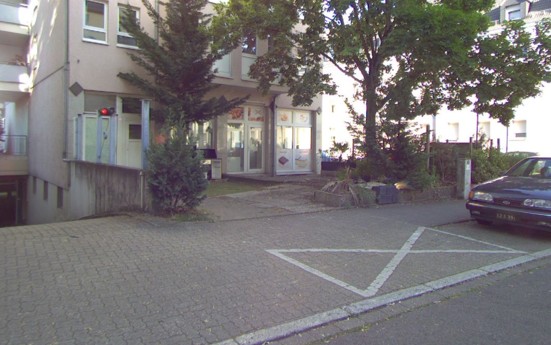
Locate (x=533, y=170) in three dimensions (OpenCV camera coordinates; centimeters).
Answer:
(519, -5, 848)

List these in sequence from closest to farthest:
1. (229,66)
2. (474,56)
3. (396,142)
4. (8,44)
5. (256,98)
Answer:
(396,142) < (474,56) < (229,66) < (256,98) < (8,44)

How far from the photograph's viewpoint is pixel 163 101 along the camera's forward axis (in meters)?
12.8

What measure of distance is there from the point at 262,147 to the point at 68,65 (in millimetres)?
8736

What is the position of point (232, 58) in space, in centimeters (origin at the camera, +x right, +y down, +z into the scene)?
(-175, -437, 1581)

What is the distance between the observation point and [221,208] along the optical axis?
8.66 meters

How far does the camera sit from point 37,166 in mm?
17504

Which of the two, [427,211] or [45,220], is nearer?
[427,211]

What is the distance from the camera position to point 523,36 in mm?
12261

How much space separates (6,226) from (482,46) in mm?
23455

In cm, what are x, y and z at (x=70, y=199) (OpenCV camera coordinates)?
(-670, 86, 1290)

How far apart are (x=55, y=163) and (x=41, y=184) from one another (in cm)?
325

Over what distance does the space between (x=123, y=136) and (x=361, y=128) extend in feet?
28.1

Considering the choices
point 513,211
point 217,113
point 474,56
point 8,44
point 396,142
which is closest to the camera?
point 513,211

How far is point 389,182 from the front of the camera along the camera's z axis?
10.6m

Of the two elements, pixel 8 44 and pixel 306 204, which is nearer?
pixel 306 204

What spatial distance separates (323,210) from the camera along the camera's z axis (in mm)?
8795

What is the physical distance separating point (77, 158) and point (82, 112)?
1.69 meters

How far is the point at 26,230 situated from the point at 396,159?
54.9 ft

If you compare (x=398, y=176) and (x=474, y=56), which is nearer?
(x=398, y=176)

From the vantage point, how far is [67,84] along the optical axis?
1293 centimetres

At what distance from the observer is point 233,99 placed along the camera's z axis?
14.4 m

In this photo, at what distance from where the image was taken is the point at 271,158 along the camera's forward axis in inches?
730
